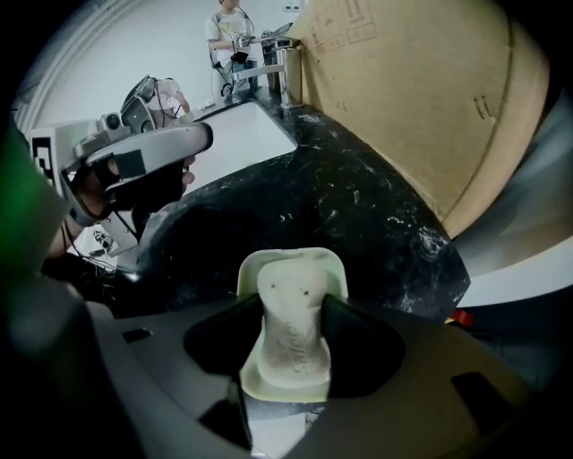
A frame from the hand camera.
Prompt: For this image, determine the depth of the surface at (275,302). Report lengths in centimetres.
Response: The camera is 8.9 cm from the surface at (275,302).

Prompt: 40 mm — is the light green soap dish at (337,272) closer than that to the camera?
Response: No

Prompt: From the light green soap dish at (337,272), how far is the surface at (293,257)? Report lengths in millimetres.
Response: The distance is about 38 mm.

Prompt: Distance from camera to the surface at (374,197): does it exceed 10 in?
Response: No

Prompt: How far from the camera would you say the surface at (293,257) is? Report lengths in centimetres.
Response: It's about 10.8 cm away.

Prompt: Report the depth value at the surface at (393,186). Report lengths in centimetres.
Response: Depth: 15.1 cm.

